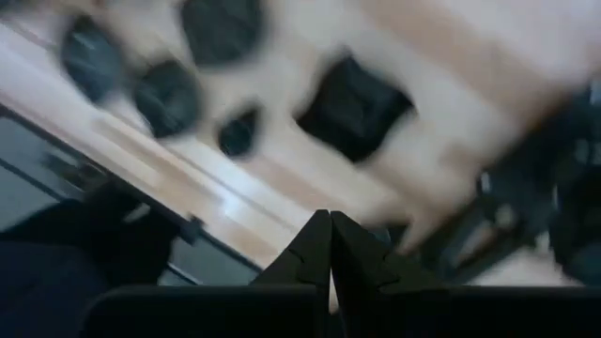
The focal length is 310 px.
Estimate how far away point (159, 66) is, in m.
0.340
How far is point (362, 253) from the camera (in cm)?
7.3
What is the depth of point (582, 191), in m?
0.207
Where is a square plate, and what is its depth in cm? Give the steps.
Pixel: (355, 106)
Opposite edges: (318, 87), (385, 133)
Size in pixels = sqrt((385 - 318)^2 + (133 - 87)^2) = 81 px
Real size ≈ 8.2 cm
Distance from the camera = focal length * real size / size in pixels = 310 * 8.2 / 81 = 31.4 cm
